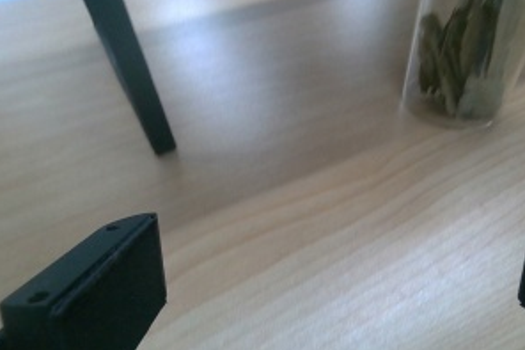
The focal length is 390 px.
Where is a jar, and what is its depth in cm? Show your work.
Location: (476, 25)
Edges: (414, 41), (524, 62)
Apparent size = sqrt((524 - 414)^2 + (62 - 41)^2) = 112 px
Actual size ≈ 6.0 cm
Distance from the camera = focal length * actual size / apparent size = 390 * 6.0 / 112 = 20.9 cm
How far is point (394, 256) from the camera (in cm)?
17.7
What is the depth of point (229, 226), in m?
0.189
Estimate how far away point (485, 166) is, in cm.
21.3
